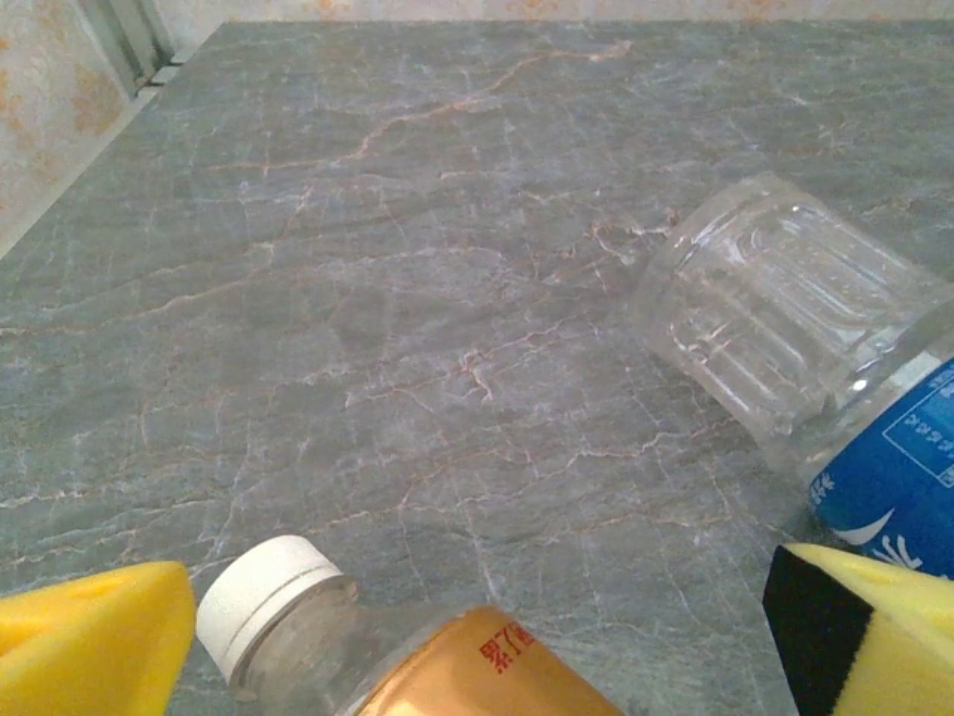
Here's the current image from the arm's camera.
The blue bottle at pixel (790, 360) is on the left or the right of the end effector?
Right.
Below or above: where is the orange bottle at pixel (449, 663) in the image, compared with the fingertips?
Below.
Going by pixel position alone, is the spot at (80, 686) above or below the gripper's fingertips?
Below.
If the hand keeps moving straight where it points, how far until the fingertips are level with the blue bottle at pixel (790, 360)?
About 0.067 m.
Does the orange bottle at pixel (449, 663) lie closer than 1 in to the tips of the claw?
Yep
